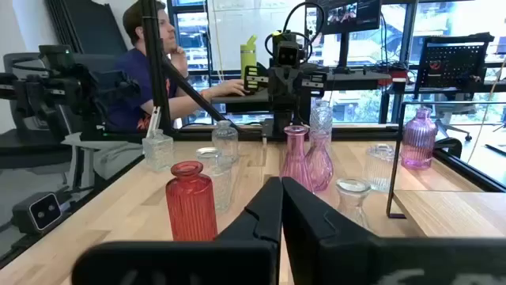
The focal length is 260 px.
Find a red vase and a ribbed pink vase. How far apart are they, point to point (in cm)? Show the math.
Red vase: pixel (188, 189), depth ≈ 27.3 cm
Ribbed pink vase: pixel (421, 129), depth ≈ 54.1 cm
Offset across the image ≈ 42.5 cm
Depth offset = 54.1 - 27.3 = 26.8 cm
Distance = √(offset across the image² + depth offset²) = √(42.5² + 26.8²) = 50.2 cm
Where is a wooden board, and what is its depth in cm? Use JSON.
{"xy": [125, 214], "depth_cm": 42.8}
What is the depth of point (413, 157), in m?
0.563
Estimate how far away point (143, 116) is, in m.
0.914
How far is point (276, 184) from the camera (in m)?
0.094
